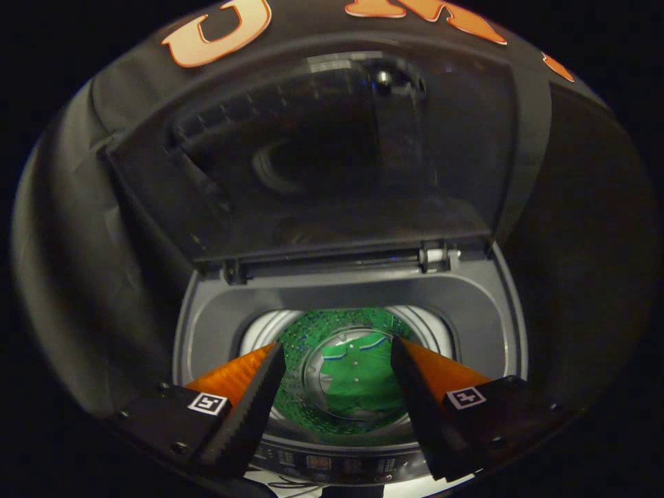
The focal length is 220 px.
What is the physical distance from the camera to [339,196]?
0.676 feet

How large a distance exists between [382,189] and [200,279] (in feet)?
0.903

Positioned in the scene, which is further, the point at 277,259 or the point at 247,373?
the point at 277,259

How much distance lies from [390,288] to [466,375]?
0.508 feet

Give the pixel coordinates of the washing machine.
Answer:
(489, 304)

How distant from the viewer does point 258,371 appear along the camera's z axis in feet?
0.334

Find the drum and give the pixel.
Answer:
(302,339)

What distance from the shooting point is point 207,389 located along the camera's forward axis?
0.074m

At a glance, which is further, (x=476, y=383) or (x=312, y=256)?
(x=312, y=256)

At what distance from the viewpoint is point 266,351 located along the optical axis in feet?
0.425

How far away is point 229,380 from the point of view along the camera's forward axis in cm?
8.7

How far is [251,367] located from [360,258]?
17.3cm

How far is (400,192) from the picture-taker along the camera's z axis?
0.198 m

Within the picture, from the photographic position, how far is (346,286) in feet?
0.774

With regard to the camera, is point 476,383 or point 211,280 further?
point 211,280

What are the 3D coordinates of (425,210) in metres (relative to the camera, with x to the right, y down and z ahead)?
(0.094, -0.045, 0.209)

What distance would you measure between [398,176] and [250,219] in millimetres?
161

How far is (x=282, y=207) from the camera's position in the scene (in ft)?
0.719

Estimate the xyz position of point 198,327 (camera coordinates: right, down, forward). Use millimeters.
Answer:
(-161, 107, 215)
